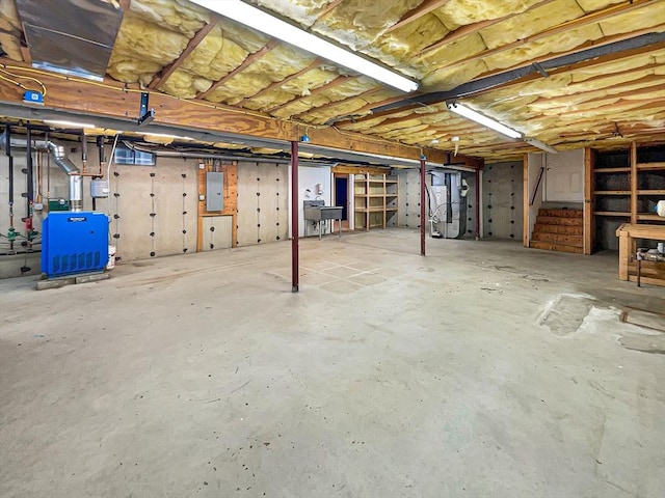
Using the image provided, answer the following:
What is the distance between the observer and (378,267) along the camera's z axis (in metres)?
5.44

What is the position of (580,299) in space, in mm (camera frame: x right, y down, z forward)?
(2762, 562, 3686)

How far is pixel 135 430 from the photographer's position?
1.64 metres

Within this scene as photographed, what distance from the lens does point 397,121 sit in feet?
14.3

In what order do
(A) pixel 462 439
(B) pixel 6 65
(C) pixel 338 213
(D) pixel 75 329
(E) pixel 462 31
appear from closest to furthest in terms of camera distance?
(A) pixel 462 439 < (E) pixel 462 31 < (B) pixel 6 65 < (D) pixel 75 329 < (C) pixel 338 213

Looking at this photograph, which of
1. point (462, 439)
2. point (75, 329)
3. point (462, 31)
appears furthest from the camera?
point (75, 329)

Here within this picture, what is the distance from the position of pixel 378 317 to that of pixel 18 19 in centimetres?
327

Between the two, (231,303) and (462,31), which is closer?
(462,31)

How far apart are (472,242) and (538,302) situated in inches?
199

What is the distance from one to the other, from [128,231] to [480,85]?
19.8ft

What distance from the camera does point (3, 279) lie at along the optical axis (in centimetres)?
472

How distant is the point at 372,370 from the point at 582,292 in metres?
3.26

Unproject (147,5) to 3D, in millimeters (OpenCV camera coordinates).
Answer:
(-1008, -1325, 1798)

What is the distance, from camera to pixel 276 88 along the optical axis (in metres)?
3.12

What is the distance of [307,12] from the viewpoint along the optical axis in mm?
1839

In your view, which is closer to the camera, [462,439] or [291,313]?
[462,439]

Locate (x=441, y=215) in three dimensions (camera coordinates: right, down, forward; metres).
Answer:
(2.94, -0.91, 8.95)

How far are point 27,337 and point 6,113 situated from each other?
1919 millimetres

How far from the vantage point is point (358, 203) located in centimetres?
1119

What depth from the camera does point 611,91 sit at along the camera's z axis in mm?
3275

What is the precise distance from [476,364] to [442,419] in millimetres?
705

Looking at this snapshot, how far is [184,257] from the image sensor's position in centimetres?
633

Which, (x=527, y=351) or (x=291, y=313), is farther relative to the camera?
(x=291, y=313)
